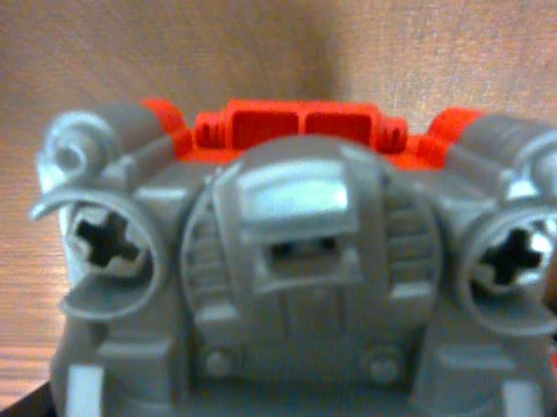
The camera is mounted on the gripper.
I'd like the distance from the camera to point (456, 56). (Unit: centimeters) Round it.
~11 centimeters.
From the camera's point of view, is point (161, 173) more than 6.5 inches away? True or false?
False.
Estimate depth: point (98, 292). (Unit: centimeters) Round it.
~6 centimeters.
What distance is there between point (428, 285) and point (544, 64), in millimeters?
~94 millimeters.
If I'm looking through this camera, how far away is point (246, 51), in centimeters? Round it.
~12 centimeters.
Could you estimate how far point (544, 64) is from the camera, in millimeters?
~113 millimeters.
